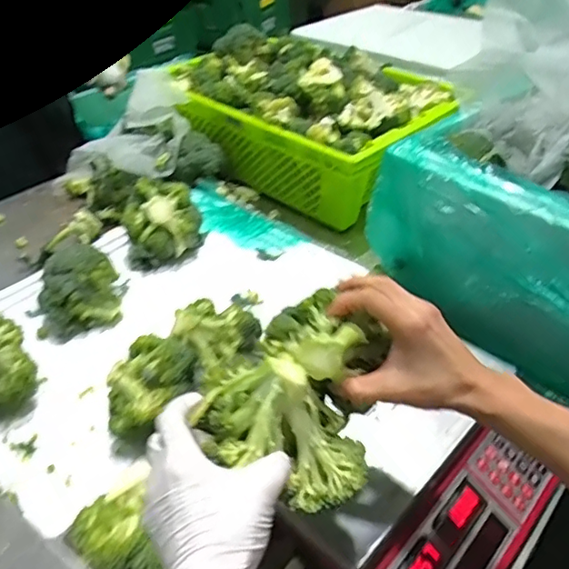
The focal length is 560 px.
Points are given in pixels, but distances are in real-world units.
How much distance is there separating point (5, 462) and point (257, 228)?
1.686 ft

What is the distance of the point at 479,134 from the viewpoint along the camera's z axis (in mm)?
761

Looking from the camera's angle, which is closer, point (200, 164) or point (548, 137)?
point (548, 137)

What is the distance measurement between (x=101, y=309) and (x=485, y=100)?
2.115 ft

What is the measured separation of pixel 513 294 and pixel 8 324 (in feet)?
2.077

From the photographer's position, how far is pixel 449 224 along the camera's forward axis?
71.1cm

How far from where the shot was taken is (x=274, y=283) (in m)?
0.839

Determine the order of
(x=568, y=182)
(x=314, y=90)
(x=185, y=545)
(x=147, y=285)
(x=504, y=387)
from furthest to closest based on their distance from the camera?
1. (x=314, y=90)
2. (x=147, y=285)
3. (x=568, y=182)
4. (x=504, y=387)
5. (x=185, y=545)

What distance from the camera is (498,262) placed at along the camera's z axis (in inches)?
26.62

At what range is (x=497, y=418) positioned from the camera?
0.385 m

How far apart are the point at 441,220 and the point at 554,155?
16.5 cm

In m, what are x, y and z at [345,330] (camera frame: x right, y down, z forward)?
(0.047, 0.035, 0.421)

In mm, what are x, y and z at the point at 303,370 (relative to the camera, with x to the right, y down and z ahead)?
(14, 63, 405)

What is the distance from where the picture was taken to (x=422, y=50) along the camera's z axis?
1.570 metres

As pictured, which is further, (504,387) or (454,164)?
(454,164)

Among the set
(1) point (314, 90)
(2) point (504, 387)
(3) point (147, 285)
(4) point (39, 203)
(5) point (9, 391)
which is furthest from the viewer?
(4) point (39, 203)

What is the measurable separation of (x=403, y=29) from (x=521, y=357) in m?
1.216

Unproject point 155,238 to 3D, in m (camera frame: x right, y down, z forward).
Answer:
(-0.202, -0.072, 0.872)

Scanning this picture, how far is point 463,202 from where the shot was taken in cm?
68.3

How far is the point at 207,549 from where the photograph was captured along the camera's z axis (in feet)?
0.989

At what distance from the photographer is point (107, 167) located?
98.3 centimetres

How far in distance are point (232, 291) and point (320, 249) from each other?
150mm
